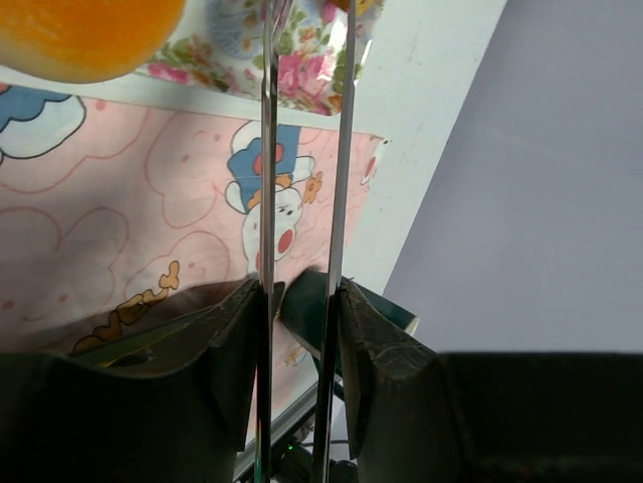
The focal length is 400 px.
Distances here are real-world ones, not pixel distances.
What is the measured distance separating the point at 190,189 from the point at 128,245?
0.042 m

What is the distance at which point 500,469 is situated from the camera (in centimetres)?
2.9

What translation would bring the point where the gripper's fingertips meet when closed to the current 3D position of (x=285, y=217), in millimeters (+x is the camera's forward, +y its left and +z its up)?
(148, 16, 37)

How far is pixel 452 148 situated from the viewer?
0.675m

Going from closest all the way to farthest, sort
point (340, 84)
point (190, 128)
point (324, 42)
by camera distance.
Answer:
point (190, 128) → point (324, 42) → point (340, 84)

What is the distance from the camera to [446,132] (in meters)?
0.587

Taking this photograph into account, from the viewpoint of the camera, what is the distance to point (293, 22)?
0.211 metres

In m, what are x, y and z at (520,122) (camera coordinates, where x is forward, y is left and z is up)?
(0.621, -0.329, 0.195)

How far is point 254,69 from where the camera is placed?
0.669 feet

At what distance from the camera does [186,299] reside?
245 millimetres

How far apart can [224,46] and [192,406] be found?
16.4 centimetres

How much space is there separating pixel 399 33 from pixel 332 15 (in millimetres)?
112

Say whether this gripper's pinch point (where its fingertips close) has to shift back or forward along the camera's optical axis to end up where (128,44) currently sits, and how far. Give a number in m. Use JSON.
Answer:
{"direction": "back", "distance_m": 0.049}

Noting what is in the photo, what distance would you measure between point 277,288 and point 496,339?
528 millimetres

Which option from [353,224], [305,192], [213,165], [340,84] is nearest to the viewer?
[213,165]

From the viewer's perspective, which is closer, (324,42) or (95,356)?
(95,356)

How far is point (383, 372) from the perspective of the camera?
63 millimetres

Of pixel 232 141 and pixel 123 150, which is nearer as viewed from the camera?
pixel 123 150

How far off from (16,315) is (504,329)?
0.717 m

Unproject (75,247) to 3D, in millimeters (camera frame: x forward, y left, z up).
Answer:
(166, 101, -1)

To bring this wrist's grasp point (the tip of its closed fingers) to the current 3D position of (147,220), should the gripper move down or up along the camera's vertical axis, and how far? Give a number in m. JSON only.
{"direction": "up", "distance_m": 0.029}

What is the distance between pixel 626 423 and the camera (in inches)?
1.19

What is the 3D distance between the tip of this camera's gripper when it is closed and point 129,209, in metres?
0.091

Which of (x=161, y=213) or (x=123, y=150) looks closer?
(x=123, y=150)

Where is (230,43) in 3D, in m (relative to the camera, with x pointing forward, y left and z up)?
(0.183, 0.039, 0.094)

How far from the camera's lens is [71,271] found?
17.0cm

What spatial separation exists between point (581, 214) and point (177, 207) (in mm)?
631
